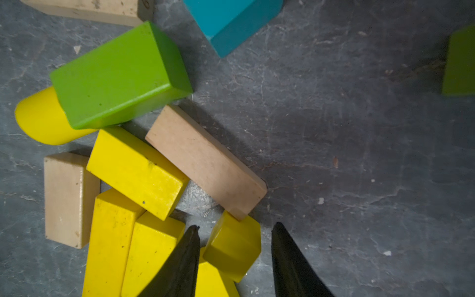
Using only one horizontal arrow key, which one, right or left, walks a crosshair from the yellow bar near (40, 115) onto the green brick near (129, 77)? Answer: right
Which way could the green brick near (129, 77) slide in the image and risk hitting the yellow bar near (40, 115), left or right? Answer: left
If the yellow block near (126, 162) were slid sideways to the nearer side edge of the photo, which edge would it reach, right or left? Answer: left
